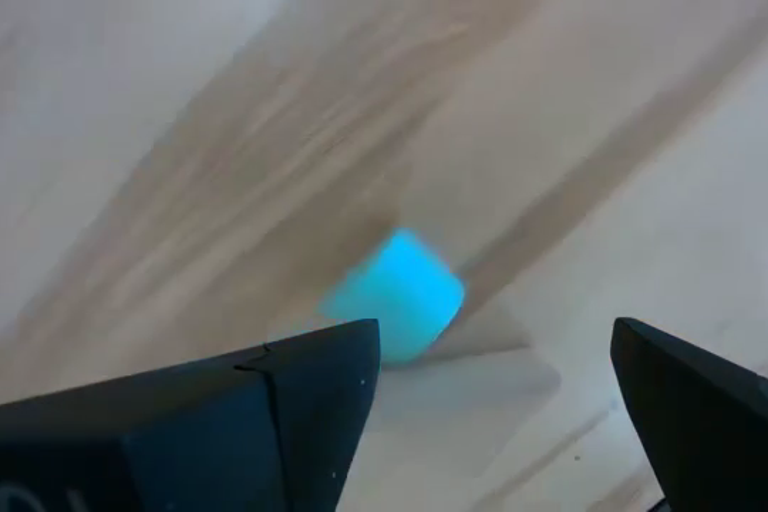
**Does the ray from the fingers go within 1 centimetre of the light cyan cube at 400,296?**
no

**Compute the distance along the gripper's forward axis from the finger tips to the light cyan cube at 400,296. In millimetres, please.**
about 32 millimetres

